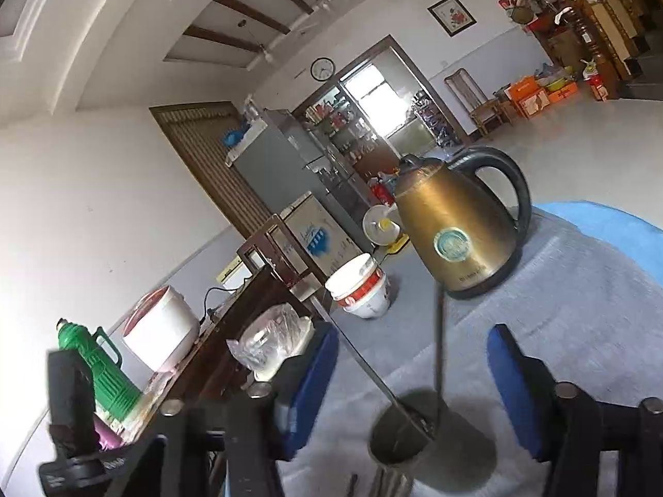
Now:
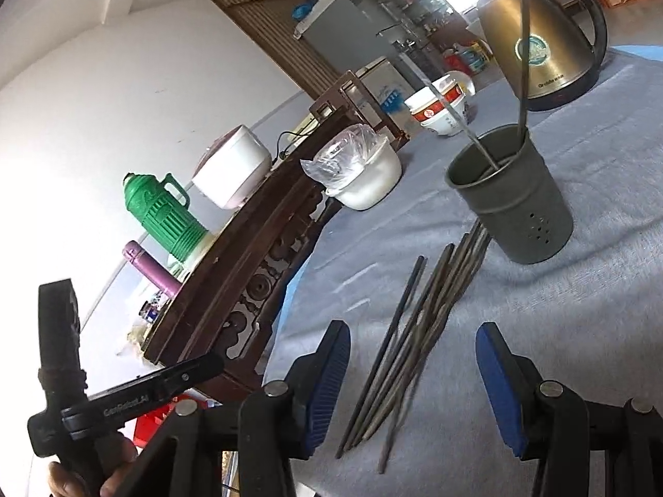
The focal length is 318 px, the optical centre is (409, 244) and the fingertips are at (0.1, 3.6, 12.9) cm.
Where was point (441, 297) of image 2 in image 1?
out of view
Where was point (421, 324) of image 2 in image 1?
out of view
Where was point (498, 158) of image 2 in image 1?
[416, 412]
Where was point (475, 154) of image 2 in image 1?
[394, 413]
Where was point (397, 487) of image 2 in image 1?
out of view
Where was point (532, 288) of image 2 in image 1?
out of view
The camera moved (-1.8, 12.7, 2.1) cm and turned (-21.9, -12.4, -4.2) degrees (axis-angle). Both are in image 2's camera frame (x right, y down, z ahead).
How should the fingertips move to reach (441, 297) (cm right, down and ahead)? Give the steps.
In image 1: out of view, so can't triangulate
Depth ~ 31.0 cm
Right of the camera = (x - centre x) * depth / focal length = (441 - 409) * 31.0 / 318 = 3.1 cm
Down from the camera = (y - centre y) * depth / focal length = (297 - 244) * 31.0 / 318 = 5.2 cm
From the fingertips = (right, down, depth) - fingertips = (3.1, 5.2, 31.0) - (0.1, 3.6, 12.9) = (3.0, 1.6, 18.1) cm
Between the fingers? no
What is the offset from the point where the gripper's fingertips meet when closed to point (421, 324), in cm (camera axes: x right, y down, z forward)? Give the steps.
In image 1: out of view, so can't triangulate
Depth ~ 29.8 cm
Right of the camera = (x - centre x) * depth / focal length = (421 - 409) * 29.8 / 318 = 1.1 cm
Down from the camera = (y - centre y) * depth / focal length = (324 - 244) * 29.8 / 318 = 7.5 cm
From the fingertips = (right, down, depth) - fingertips = (1.1, 7.5, 29.8) - (0.1, 3.6, 12.9) = (1.0, 3.9, 16.9) cm
Between the fingers? no
